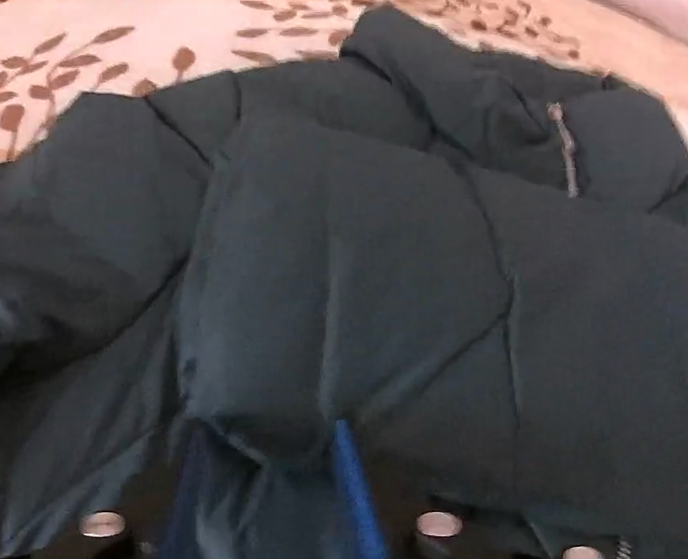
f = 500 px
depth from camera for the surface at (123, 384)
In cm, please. ~13.9 centimeters.
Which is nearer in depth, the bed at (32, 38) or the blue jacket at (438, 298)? The blue jacket.
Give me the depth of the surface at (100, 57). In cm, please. ~29.5 centimeters.
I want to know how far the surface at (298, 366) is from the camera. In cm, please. ~13.9 centimeters.
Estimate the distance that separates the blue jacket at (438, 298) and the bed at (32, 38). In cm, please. ~37.8 centimeters.
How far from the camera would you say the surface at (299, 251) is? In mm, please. ~159 millimeters.
